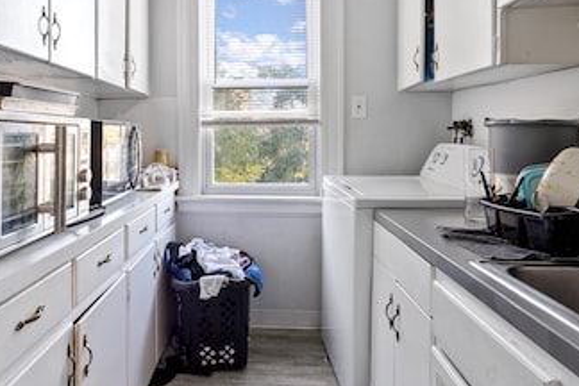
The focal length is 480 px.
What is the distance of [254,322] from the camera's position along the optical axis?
3002 millimetres

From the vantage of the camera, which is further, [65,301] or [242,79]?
[242,79]

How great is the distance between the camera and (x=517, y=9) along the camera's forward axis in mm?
1658

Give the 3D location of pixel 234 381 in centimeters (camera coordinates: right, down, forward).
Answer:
(-28, 87, 239)

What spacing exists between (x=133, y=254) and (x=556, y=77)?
168 cm

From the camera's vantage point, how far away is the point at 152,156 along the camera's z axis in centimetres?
282

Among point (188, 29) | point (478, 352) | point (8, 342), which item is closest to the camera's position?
point (8, 342)

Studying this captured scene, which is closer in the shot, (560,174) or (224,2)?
(560,174)

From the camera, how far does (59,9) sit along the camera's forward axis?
1452 mm

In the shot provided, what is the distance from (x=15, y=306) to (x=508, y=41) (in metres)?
1.63

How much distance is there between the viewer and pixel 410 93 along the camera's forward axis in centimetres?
294

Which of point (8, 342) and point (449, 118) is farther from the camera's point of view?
point (449, 118)

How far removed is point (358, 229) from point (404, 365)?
53 centimetres

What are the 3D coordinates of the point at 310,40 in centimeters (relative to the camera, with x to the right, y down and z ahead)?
(11, -93, 290)

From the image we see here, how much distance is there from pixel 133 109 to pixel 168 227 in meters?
0.80

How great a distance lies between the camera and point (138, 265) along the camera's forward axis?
1.85 meters

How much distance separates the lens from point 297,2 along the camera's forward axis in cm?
287

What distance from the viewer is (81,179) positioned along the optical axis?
1.42 m

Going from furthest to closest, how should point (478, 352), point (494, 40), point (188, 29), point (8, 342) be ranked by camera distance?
point (188, 29) > point (494, 40) > point (478, 352) > point (8, 342)

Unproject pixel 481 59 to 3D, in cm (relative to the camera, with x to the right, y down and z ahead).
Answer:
(65, -48, 181)

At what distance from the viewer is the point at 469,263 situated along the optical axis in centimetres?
121

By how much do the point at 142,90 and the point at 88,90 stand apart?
1.03 feet

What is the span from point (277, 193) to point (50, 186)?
1.88m
